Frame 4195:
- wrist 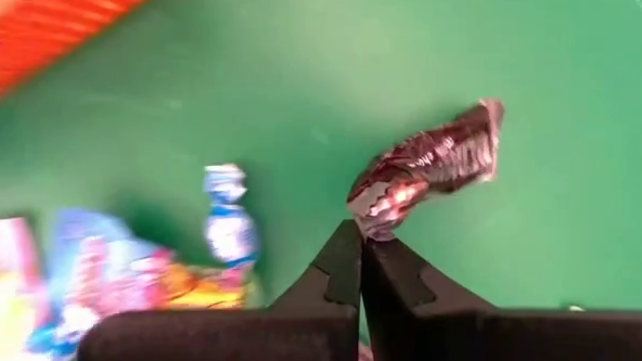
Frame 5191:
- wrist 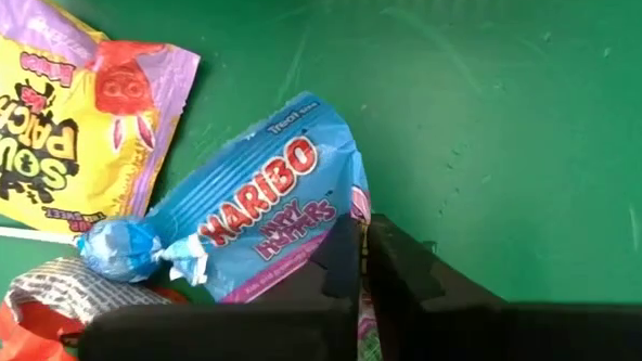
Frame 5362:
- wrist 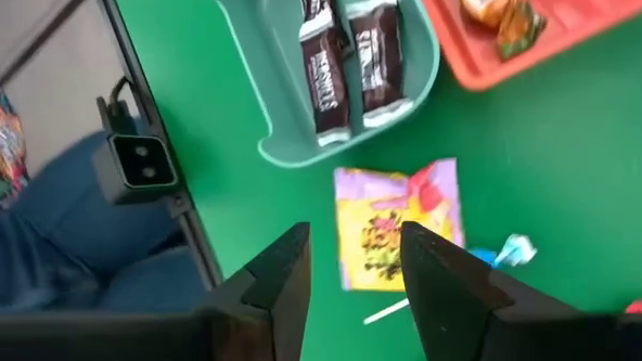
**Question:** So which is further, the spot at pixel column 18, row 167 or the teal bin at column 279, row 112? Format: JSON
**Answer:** {"value": "spot at pixel column 18, row 167"}

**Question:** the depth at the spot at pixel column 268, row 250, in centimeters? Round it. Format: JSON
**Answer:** {"value_cm": 8}

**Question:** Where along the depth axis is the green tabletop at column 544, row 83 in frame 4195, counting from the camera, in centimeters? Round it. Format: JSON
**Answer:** {"value_cm": 15}

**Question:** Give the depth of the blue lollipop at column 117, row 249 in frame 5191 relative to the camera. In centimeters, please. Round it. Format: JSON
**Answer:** {"value_cm": 11}

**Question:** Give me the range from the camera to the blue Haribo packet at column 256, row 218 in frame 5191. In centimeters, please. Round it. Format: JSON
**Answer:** {"value_cm": 11}

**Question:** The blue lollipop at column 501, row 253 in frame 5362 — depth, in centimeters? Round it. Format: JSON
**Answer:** {"value_cm": 19}

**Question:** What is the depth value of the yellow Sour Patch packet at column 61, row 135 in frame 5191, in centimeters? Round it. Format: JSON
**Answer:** {"value_cm": 12}

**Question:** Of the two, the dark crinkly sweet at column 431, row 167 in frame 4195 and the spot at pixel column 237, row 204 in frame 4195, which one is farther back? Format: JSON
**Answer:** {"value": "spot at pixel column 237, row 204 in frame 4195"}

